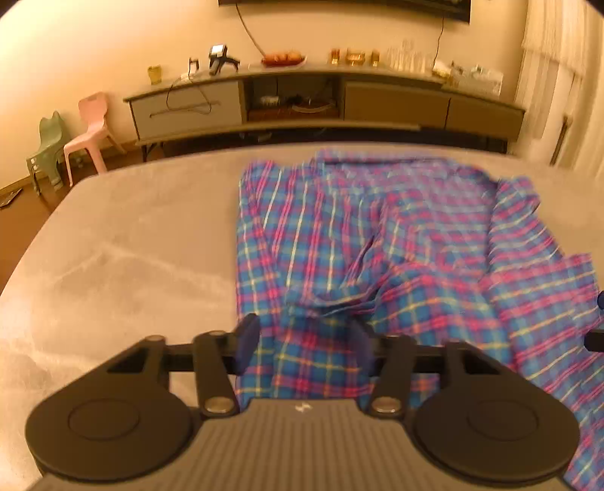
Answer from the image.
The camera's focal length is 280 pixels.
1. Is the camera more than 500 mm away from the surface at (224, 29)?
Yes.
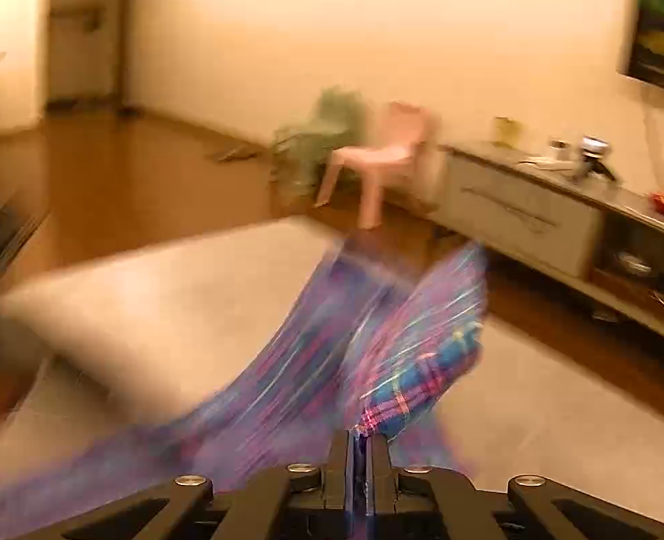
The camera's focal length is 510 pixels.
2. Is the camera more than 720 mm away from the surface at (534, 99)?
Yes.
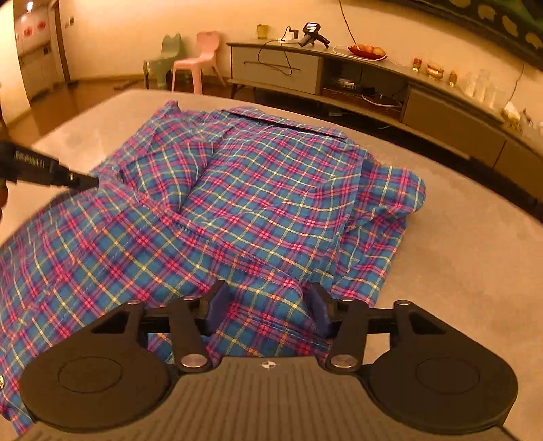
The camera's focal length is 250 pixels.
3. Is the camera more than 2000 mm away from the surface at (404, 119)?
No.
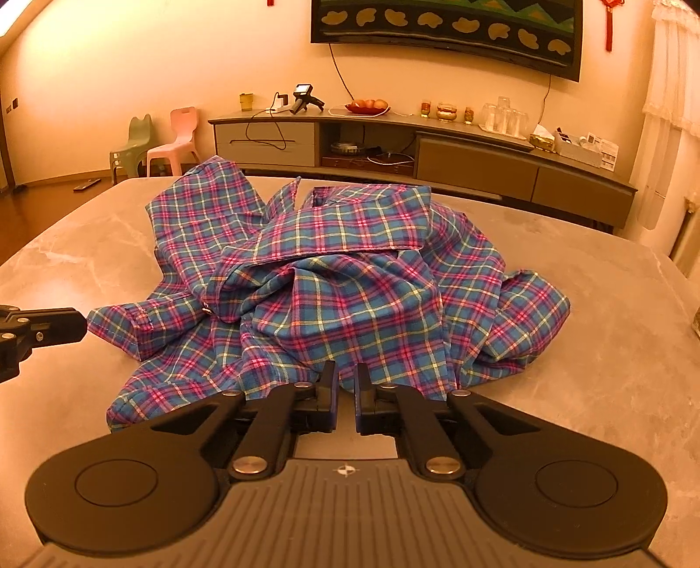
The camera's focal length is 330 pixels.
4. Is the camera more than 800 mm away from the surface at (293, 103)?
Yes.
